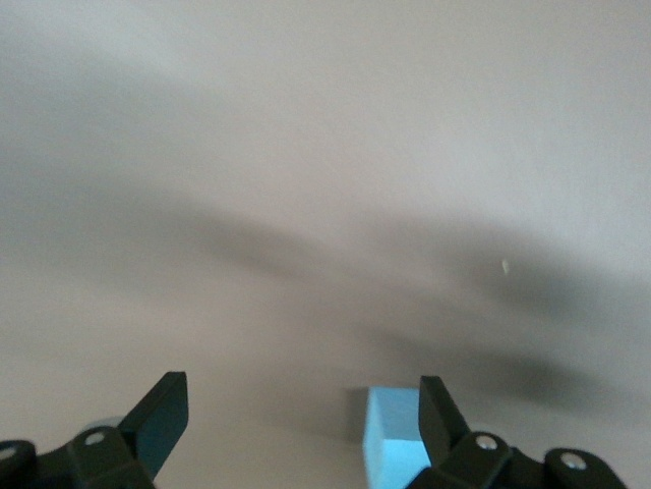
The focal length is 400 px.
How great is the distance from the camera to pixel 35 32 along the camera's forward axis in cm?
25.1

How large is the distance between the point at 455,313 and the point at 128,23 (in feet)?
0.977

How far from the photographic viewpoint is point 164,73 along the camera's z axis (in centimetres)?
25.7

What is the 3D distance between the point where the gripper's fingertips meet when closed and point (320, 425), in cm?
17.6

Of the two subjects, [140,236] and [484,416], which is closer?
[140,236]

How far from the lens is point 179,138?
267 millimetres

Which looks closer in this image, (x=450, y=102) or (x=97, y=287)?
(x=450, y=102)

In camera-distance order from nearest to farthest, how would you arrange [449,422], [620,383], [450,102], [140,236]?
1. [449,422]
2. [450,102]
3. [140,236]
4. [620,383]

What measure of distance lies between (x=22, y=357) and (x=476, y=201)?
1.191ft

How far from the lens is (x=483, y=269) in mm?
287

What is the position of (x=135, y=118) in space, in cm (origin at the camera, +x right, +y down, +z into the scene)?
(-13.0, -8.8, 26.4)

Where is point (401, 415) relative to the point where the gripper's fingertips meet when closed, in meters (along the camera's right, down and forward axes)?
(0.062, 0.055, 0.113)

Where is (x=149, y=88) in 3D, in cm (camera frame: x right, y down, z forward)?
(-11.9, -10.6, 25.9)

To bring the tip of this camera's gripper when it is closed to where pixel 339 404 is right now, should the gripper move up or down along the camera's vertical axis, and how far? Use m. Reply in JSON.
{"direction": "down", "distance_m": 0.063}

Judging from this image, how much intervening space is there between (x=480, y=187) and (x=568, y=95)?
8.1 cm

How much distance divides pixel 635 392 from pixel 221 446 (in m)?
0.338

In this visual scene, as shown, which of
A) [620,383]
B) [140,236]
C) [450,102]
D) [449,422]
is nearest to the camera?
[449,422]

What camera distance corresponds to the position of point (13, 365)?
30.7cm

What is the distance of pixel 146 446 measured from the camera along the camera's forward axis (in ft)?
0.385

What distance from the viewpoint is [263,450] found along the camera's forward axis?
326mm

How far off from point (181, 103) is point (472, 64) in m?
0.193

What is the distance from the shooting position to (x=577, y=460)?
0.095m

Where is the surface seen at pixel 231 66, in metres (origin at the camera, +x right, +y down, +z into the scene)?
(-0.064, -0.119, 0.256)

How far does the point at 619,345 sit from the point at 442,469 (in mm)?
294

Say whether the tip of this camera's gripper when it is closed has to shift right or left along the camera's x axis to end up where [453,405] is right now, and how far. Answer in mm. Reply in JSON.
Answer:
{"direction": "right", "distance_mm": 50}

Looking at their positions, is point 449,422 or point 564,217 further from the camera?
point 564,217

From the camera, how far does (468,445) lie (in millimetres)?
104
